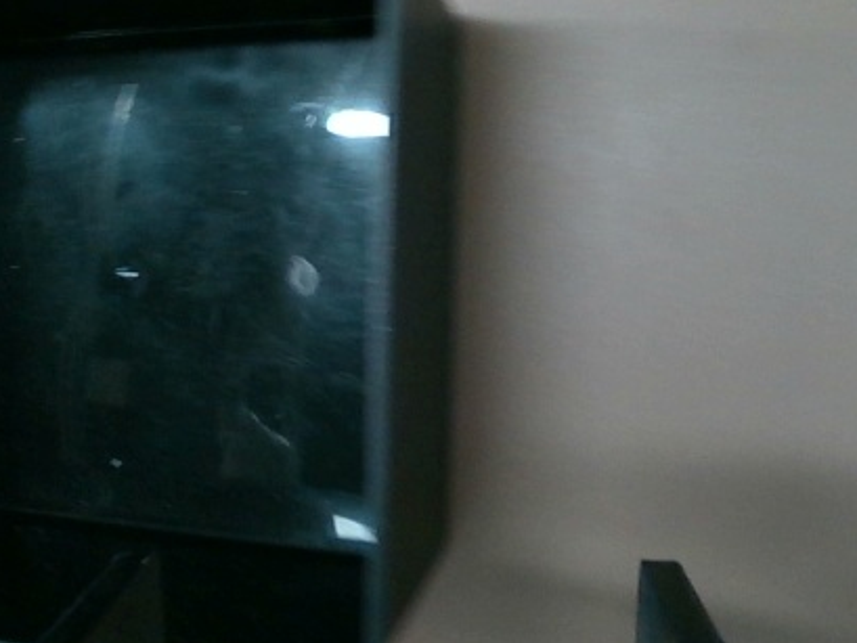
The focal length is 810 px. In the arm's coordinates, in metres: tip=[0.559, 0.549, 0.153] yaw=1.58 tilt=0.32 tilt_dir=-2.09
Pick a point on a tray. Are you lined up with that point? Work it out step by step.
Tray: at (124, 283)
Going straight down, the gripper lands at: (547, 449)
Error right in the picture ≈ -0.191 m
Error up in the picture ≈ 0.072 m
Picture right, in the arm's axes = (cos(yaw), sin(yaw)) = (cos(1.58), sin(1.58)) = (-0.009, 1.000)
Picture up, in the arm's axes = (-sin(yaw), cos(yaw)) = (-1.000, -0.009)
Move = error right · picture right + error up · picture up = -0.191 · (-0.009, 1.000) + 0.072 · (-1.000, -0.009) = (-0.070, -0.192) m
New position = tip + move = (0.559, 0.549) + (-0.070, -0.192) = (0.489, 0.357) m
Distance to move = √((-0.070)² + (-0.192)²) = 0.204 m
Lined up (within 0.02 m)? 0.204 ≥ 0.02, so no
